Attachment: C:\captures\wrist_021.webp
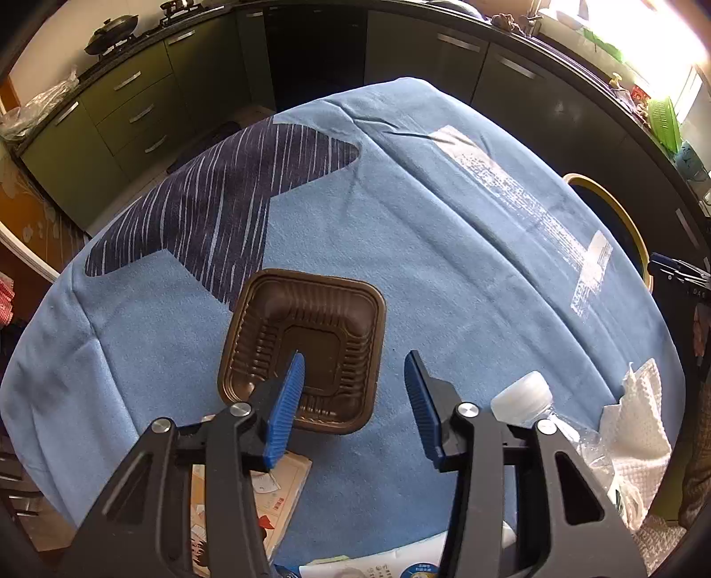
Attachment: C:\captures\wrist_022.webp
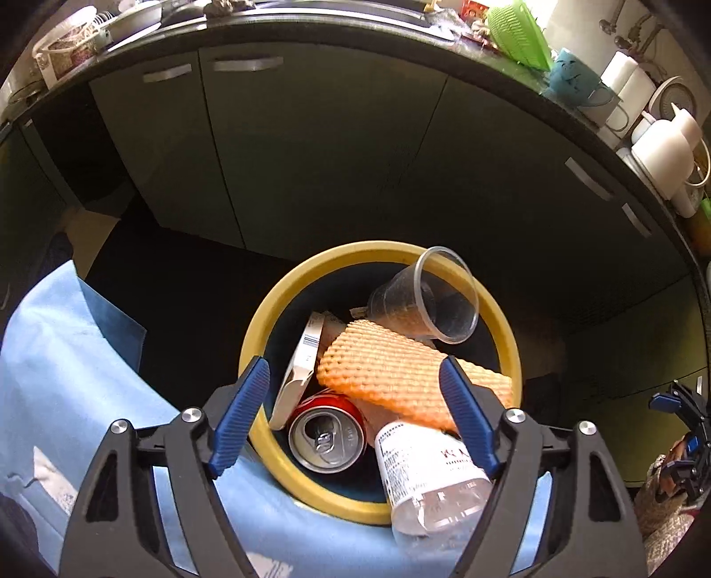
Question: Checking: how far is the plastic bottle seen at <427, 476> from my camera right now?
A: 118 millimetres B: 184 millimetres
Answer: A

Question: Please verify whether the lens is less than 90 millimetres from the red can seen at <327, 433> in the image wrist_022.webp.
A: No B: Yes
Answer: A

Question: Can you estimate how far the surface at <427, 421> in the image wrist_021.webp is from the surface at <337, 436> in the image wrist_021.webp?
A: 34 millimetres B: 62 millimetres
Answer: B

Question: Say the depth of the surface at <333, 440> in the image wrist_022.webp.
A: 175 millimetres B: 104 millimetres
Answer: A

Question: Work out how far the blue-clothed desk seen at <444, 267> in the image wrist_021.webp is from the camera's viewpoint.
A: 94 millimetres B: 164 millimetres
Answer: B

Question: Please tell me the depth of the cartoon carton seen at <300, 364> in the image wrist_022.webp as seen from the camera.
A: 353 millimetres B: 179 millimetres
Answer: B

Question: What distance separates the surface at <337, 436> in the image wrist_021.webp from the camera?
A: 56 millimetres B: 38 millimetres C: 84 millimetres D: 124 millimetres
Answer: D

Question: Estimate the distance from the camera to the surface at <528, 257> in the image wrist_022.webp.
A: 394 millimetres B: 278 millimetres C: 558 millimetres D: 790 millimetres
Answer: C

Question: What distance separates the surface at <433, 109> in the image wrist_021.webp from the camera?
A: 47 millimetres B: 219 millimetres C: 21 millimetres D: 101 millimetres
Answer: B

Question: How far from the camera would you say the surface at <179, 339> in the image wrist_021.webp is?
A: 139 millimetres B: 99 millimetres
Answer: A

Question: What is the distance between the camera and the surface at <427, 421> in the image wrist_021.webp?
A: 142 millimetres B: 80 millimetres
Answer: B

